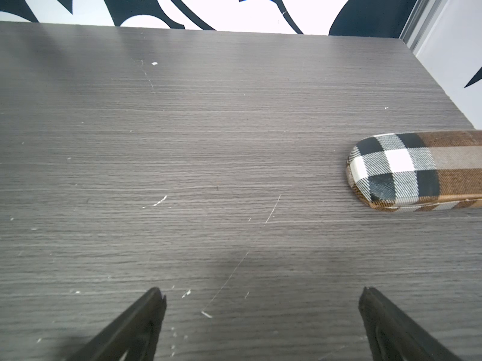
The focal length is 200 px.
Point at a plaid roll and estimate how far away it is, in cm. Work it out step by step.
Pixel: (424, 171)
Opposite edges: (443, 131), (446, 209)
Apparent span = √((446 - 443)² + (209 - 131)²) = 78 px
Real span ≈ 6.1 cm
Distance from the camera = focal length · real span / apparent span = 200 · 6.1 / 78 = 15.6 cm
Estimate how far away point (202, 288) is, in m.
0.128
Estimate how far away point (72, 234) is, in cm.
14.4
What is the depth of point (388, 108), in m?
0.243
